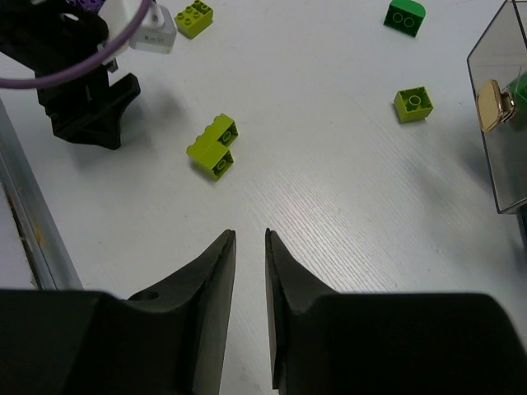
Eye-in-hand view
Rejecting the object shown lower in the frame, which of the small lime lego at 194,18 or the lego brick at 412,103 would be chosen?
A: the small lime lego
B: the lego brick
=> A
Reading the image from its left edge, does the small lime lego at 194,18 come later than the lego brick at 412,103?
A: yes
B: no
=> B
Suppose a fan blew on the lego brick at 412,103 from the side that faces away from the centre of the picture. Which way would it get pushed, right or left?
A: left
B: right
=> A
